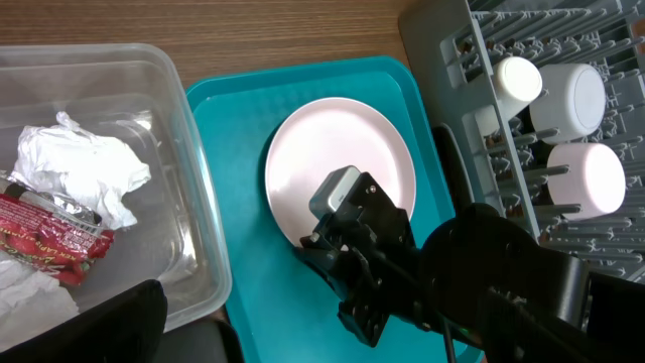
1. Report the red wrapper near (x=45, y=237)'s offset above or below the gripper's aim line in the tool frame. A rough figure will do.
down by 6 cm
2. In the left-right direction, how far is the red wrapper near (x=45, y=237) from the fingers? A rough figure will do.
left by 20 cm
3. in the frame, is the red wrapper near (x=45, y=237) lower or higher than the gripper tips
higher
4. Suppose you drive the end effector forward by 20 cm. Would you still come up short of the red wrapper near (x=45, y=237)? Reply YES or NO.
NO
